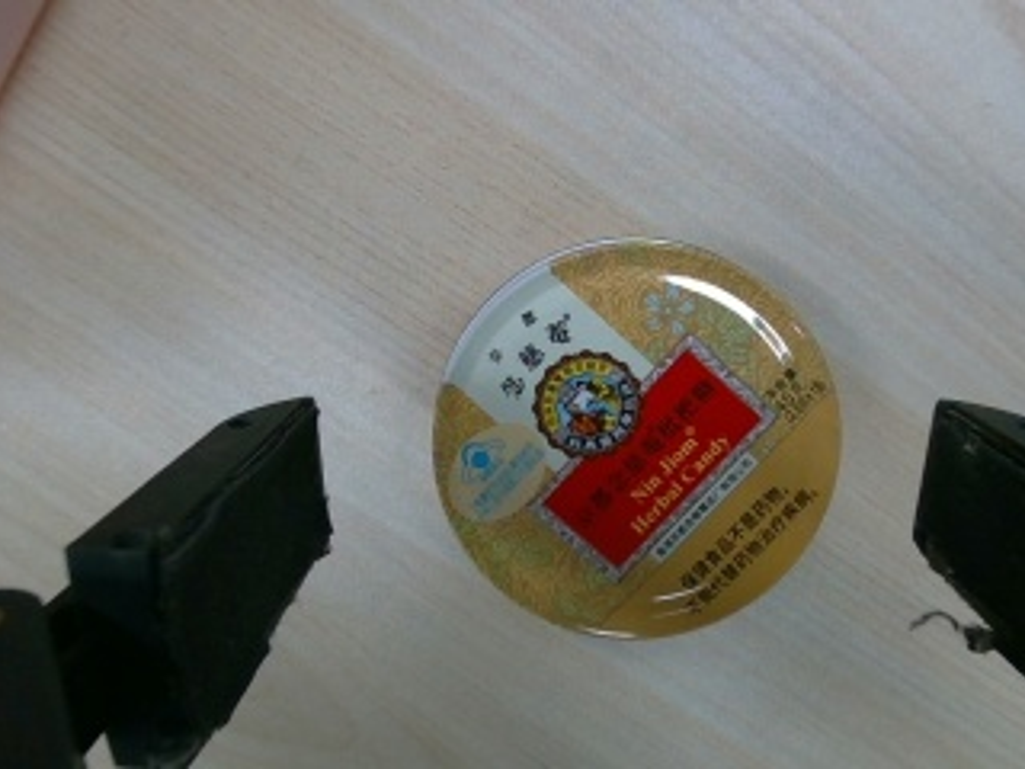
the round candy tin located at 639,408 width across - 69 millimeters
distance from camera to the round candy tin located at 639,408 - 117 millimeters
